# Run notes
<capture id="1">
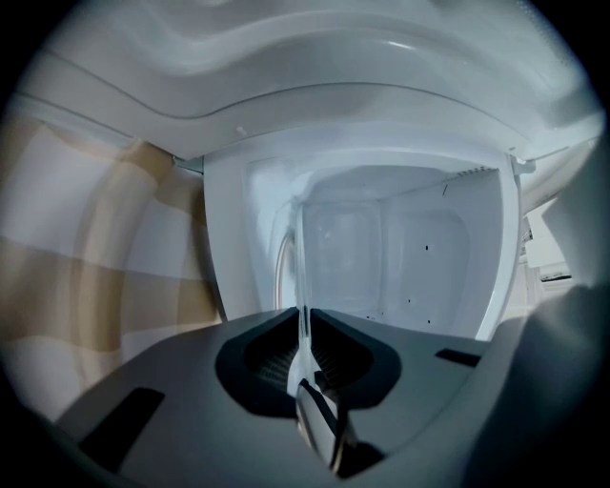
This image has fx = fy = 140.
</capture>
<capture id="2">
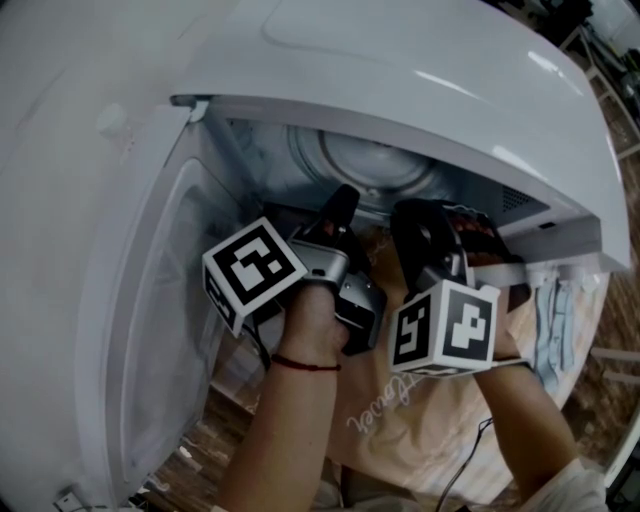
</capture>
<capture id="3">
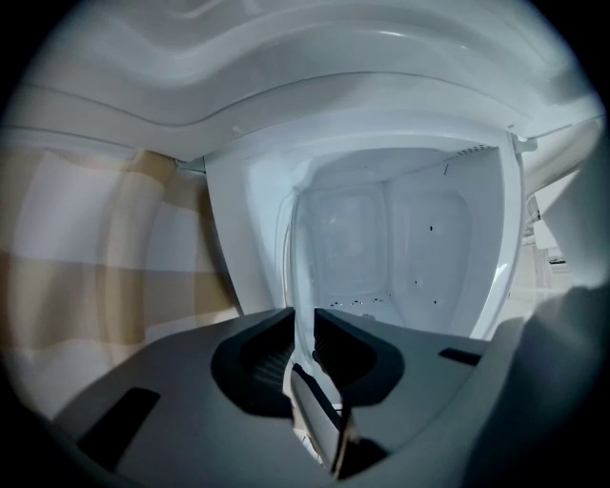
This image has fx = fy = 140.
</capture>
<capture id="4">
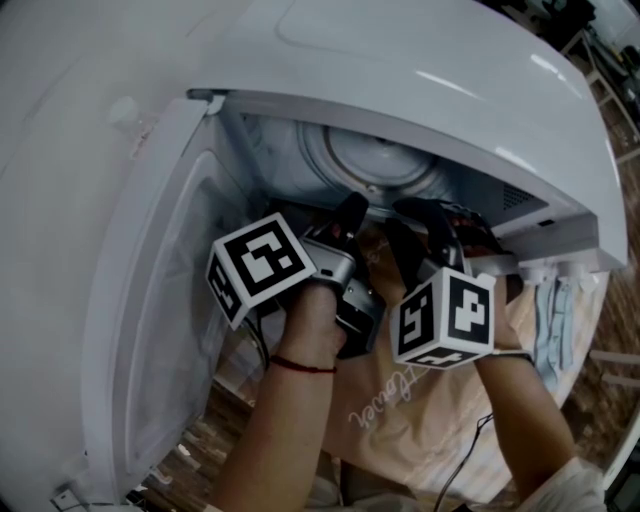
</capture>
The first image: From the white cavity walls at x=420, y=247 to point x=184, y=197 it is two hundred eighty-one millimetres.
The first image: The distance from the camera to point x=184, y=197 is seventy millimetres.
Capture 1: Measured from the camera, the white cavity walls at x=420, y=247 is one hundred eighty-nine millimetres away.
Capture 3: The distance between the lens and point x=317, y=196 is three hundred twenty millimetres.
